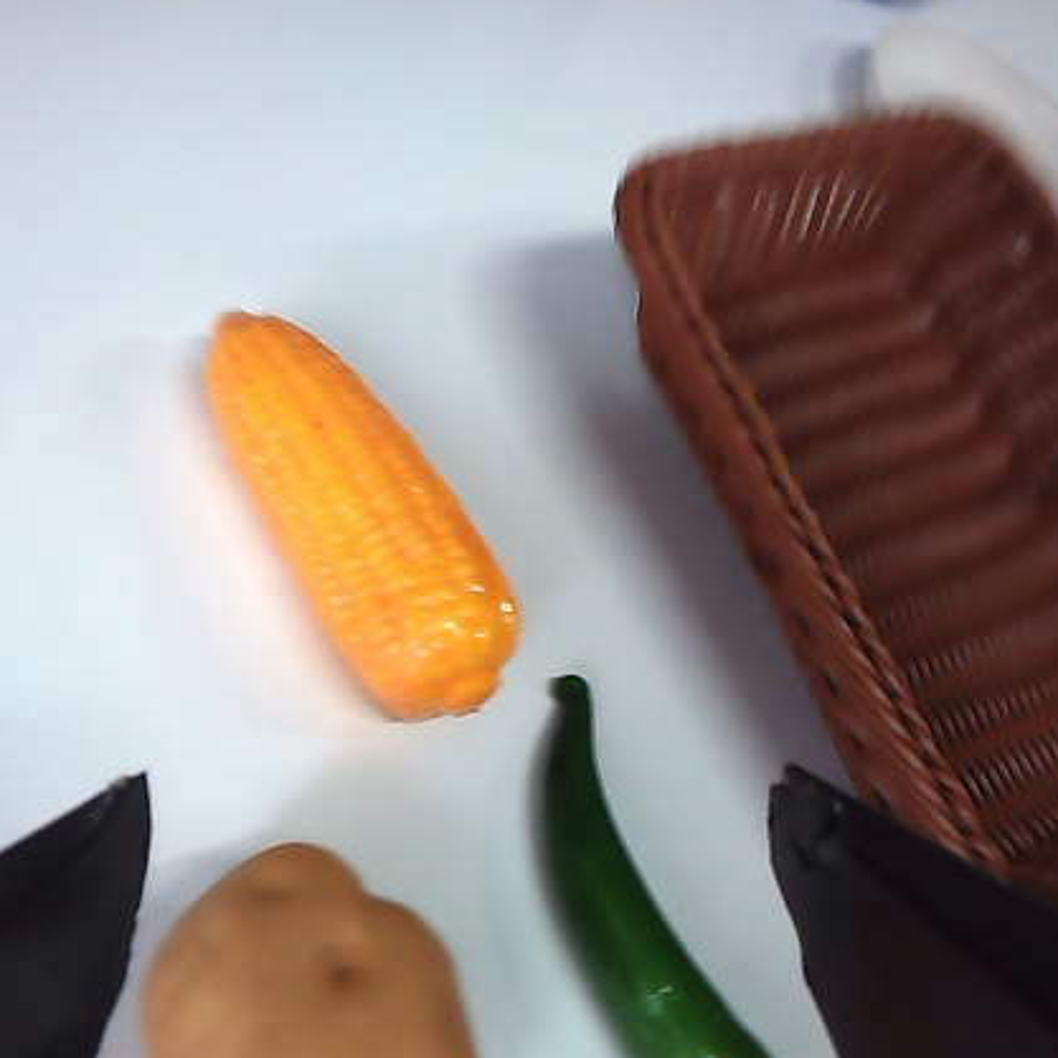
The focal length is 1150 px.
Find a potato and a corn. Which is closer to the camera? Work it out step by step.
Potato: pixel (305, 1021), depth: about 21.8 cm
Corn: pixel (407, 589), depth: about 30.1 cm
Compare the depths: 21.8 < 30.1
Closer to the camera: potato
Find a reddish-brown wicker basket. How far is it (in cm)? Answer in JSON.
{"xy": [886, 346], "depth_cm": 44.9}
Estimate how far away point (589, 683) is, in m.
0.374
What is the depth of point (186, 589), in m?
0.331
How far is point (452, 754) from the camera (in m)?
0.342
